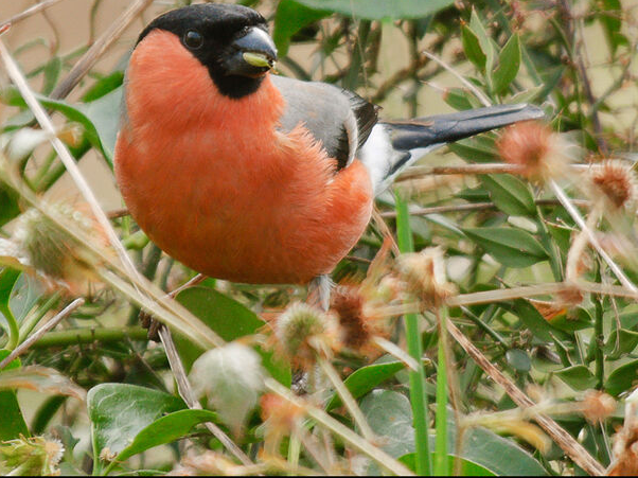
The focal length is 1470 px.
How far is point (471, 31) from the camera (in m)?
0.54
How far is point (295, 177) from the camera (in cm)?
56.9
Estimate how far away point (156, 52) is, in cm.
55.7
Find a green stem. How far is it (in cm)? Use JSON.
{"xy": [413, 352], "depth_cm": 33.9}
